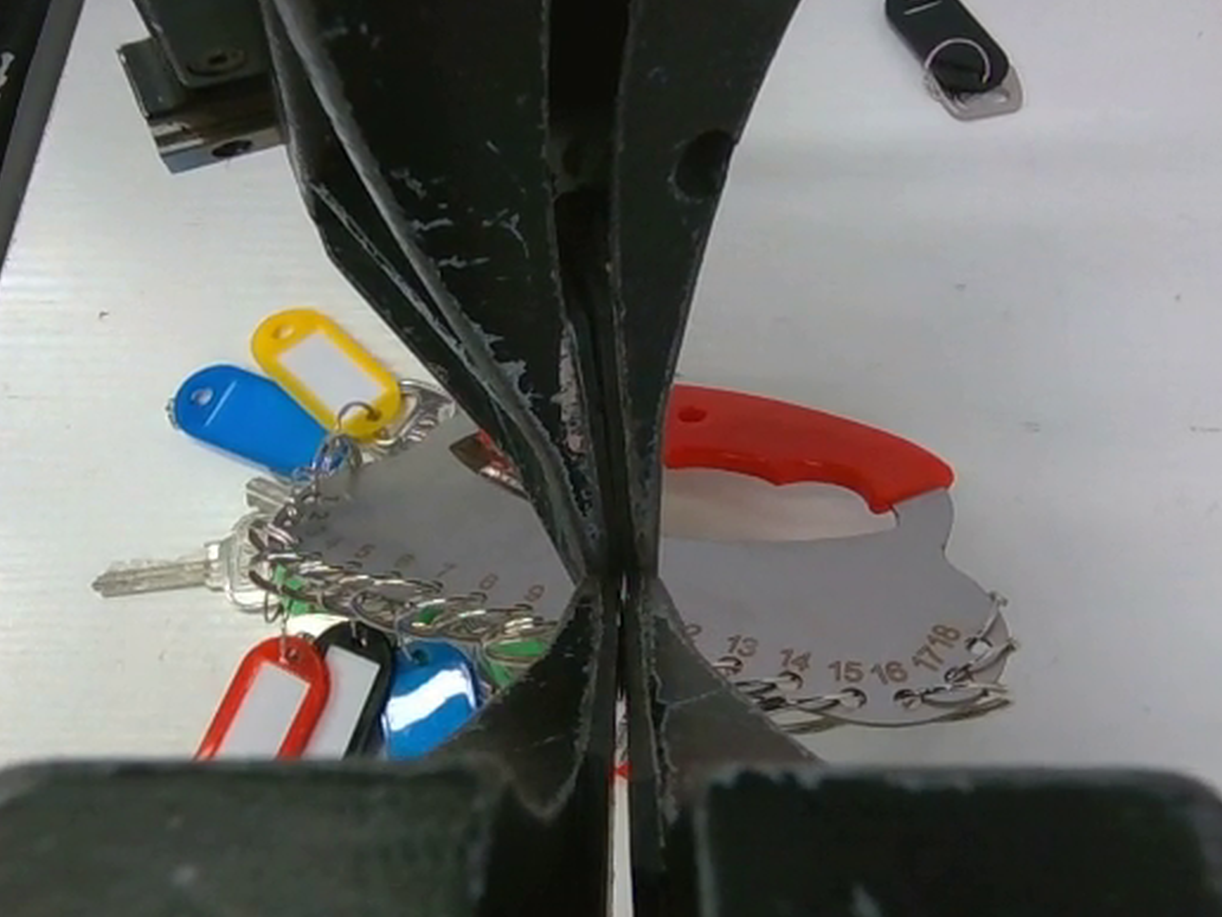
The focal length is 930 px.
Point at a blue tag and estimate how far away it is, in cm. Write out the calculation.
Pixel: (240, 413)
Opposite edges: (231, 453), (268, 379)
Apparent size = √((268 - 231)² + (453 - 379)²) = 83 px
Actual size ≈ 2.1 cm
Depth = focal length · actual size / apparent size = 930 · 2.1 / 83 = 23.5 cm
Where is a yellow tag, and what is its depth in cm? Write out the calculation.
Pixel: (301, 349)
Opposite edges: (301, 401), (355, 341)
Apparent size = √((355 - 301)² + (401 - 341)²) = 81 px
Actual size ≈ 2.1 cm
Depth = focal length · actual size / apparent size = 930 · 2.1 / 81 = 24.1 cm
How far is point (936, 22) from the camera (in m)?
0.274
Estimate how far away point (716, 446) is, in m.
0.215
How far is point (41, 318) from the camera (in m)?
0.251
